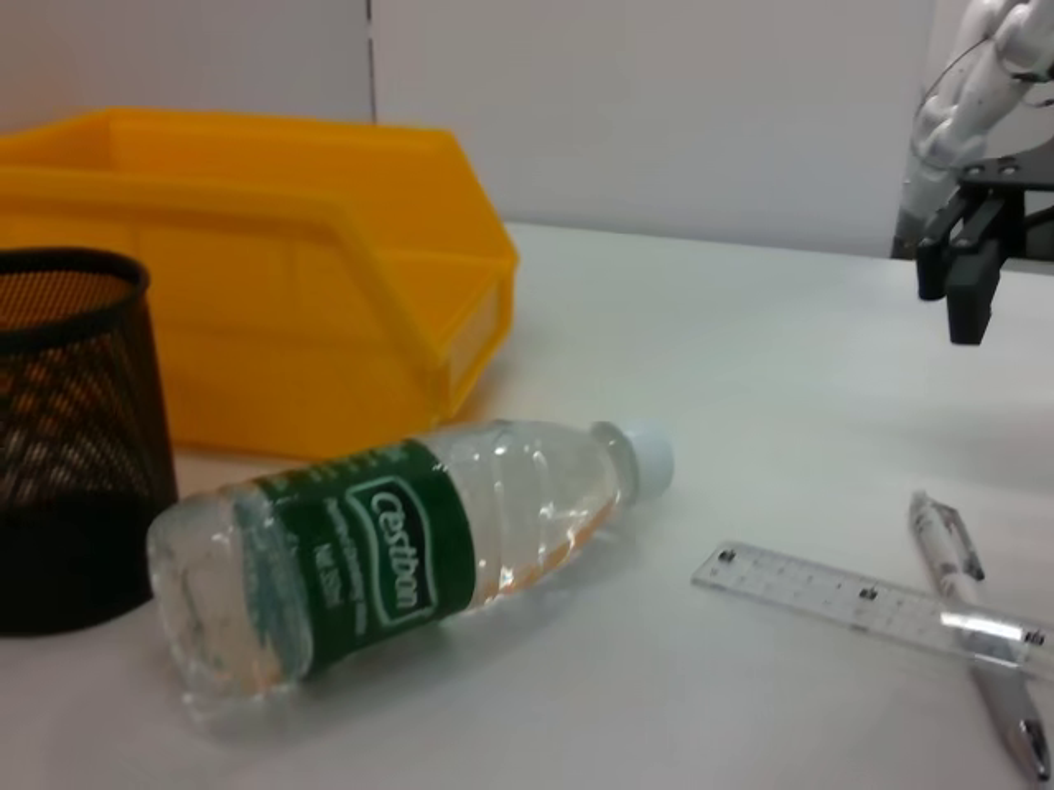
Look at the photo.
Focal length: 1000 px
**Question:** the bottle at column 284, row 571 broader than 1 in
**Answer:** Yep

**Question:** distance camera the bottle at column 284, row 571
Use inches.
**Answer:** Roughly 10.7 in from the viewpoint.

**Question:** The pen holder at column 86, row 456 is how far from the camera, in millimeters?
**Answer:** Approximately 309 mm.

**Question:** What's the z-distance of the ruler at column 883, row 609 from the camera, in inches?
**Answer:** Around 13.5 in.

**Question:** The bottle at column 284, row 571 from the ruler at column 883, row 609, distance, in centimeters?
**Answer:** Straight line: 20.1 cm.

